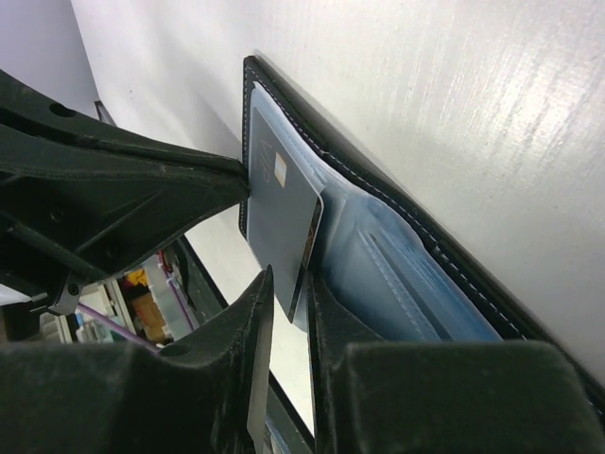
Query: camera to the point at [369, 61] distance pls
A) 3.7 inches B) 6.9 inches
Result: A) 3.7 inches
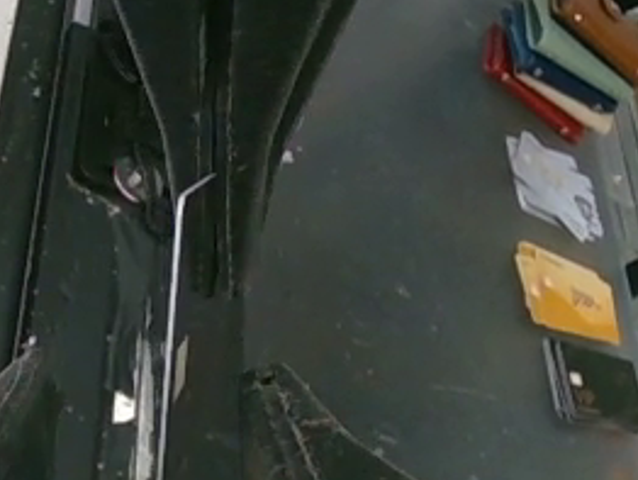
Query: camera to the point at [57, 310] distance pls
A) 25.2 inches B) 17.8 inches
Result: B) 17.8 inches
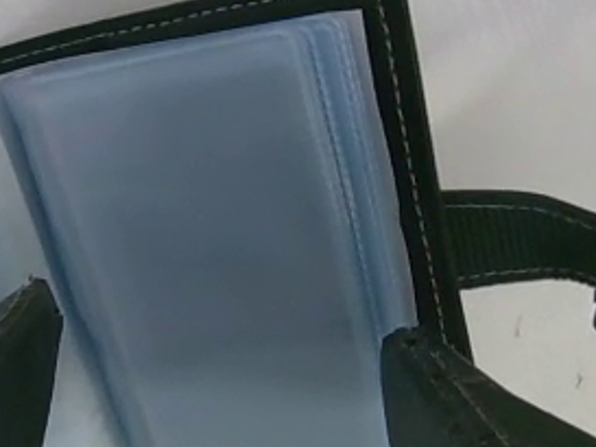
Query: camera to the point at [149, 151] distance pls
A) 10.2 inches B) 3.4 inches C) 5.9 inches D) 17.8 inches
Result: C) 5.9 inches
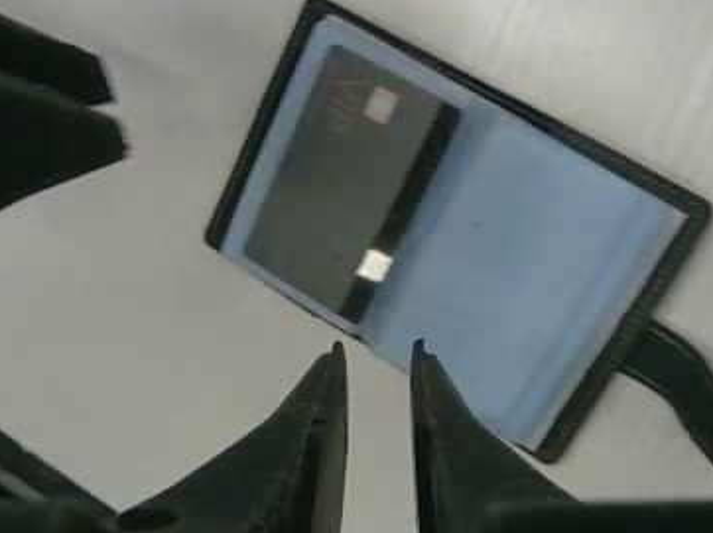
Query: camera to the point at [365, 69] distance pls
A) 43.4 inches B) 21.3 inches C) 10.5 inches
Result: C) 10.5 inches
